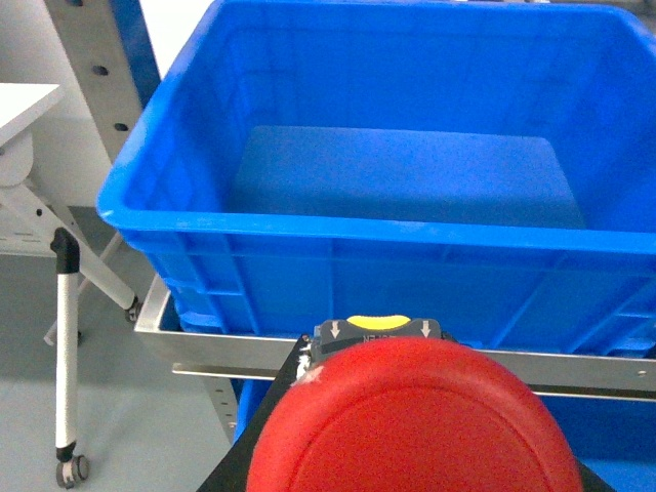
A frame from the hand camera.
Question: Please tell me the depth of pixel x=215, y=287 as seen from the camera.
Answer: 291 mm

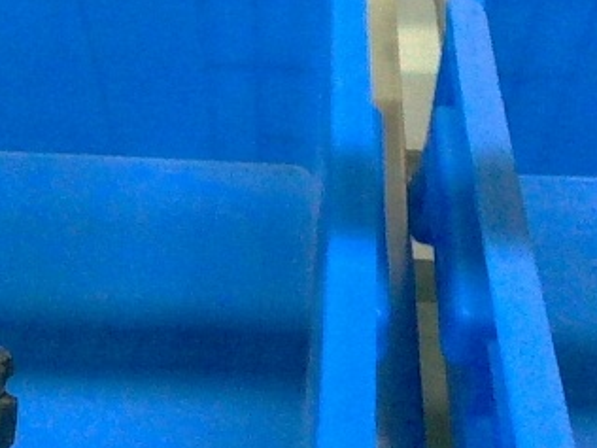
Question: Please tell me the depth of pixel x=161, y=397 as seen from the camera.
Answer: 380 mm

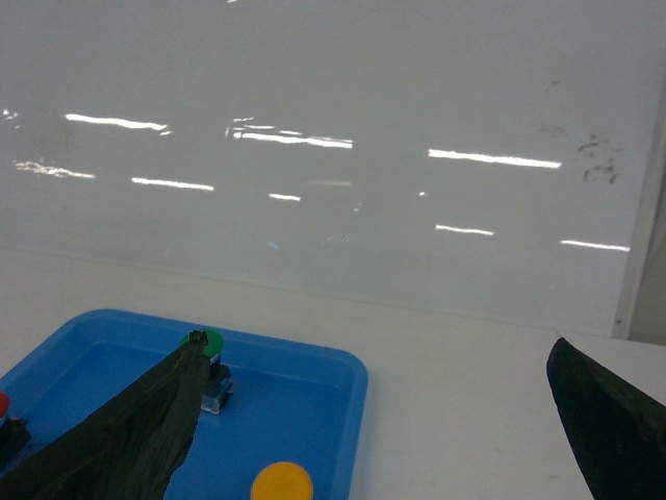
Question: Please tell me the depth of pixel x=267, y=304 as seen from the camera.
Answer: 538 mm

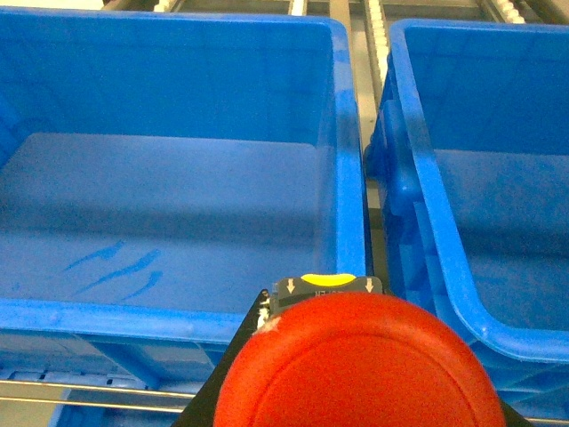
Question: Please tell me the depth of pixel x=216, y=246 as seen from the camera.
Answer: 376 mm

